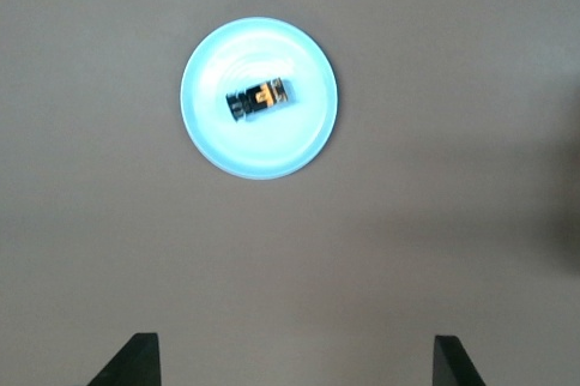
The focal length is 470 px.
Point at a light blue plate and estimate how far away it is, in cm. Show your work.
Location: (252, 50)
Endpoints: (259, 18), (259, 179)
Size in pixels = 179 − 18 = 161 px
True size ≈ 18.7 cm
Distance from the camera = focal length × true size ÷ size in pixels = 470 × 18.7 ÷ 161 = 54.6 cm
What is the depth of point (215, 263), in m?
0.601
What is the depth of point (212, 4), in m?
0.544
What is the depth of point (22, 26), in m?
0.557
